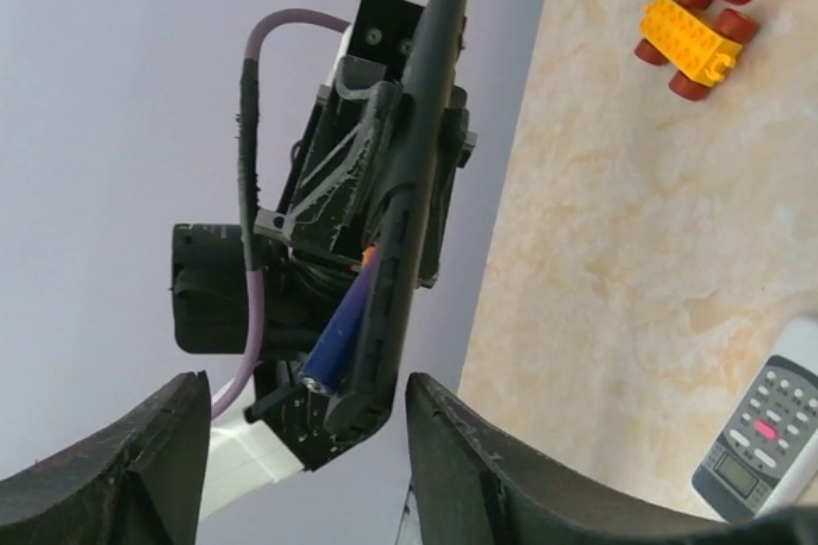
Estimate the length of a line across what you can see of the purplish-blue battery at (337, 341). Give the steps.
Real size ≈ 3.4 cm
Edge pixels: (313, 390), (374, 267)
Apparent size = √((374 − 313)² + (390 − 267)²) = 137 px
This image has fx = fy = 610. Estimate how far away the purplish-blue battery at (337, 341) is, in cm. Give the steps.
Distance from the camera = focal length × real size / apparent size = 610 × 3.4 / 137 = 15.1 cm
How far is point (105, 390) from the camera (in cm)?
71.2
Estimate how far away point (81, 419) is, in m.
0.710
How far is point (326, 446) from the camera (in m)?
0.359
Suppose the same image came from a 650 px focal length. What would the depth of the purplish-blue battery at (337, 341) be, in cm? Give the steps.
Distance from the camera = focal length × real size / apparent size = 650 × 3.4 / 137 = 16.1 cm
